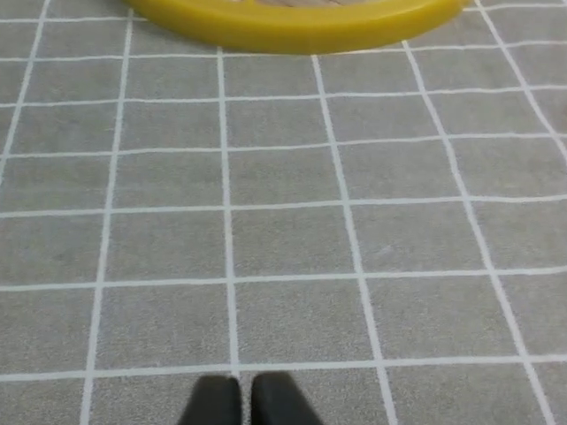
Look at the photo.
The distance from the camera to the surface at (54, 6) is 45 centimetres.
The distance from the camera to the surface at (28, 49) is 41 centimetres.
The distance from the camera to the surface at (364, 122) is 37 centimetres.
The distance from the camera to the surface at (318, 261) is 31 centimetres.
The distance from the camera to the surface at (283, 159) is 35 centimetres.
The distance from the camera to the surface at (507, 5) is 46 centimetres.
